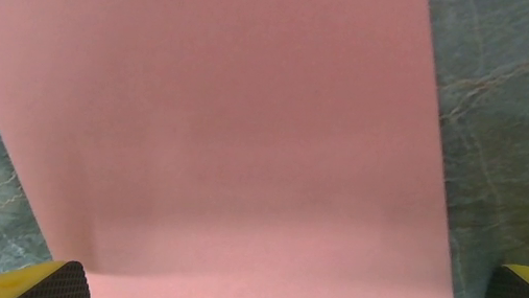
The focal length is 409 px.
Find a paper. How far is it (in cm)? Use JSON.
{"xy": [230, 121], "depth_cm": 8.8}
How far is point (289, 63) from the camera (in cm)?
8.2
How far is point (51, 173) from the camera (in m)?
0.098
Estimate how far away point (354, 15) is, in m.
0.078
